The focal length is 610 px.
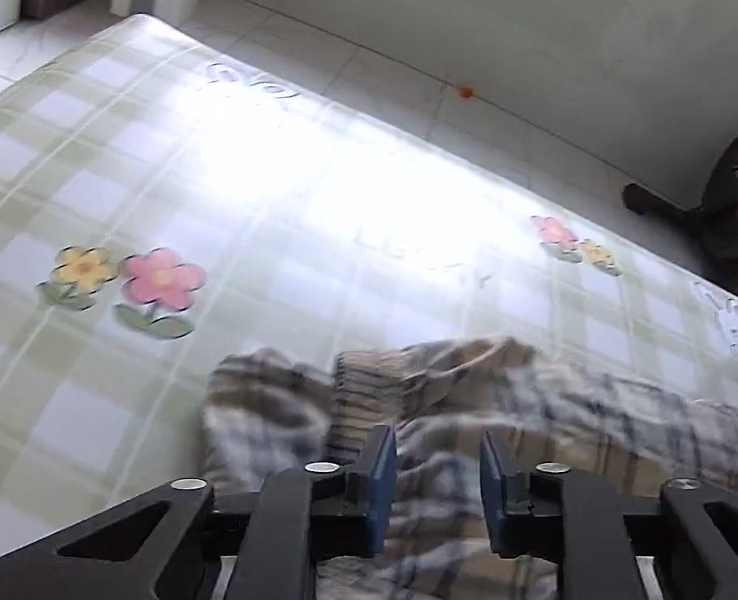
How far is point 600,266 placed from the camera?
0.463 metres

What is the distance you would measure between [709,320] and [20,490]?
0.511m

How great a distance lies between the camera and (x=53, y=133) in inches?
13.32

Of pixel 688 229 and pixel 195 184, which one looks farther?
pixel 688 229

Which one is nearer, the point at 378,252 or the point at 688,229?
the point at 378,252

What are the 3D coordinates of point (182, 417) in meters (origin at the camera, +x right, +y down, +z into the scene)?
(-0.081, 0.050, 0.254)

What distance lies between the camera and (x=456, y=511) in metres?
0.219

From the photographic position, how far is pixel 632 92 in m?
1.726

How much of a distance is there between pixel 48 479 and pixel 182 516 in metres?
0.166

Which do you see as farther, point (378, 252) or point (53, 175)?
point (378, 252)

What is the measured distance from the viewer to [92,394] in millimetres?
243

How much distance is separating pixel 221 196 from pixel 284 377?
5.77 inches

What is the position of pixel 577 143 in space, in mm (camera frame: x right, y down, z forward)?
(673, -514, 1887)

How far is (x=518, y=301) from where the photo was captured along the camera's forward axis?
39.5 cm

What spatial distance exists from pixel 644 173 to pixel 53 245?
1.980 m

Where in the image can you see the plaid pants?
[465, 438]

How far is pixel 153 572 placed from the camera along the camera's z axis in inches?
2.68

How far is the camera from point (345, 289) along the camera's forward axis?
0.345 meters
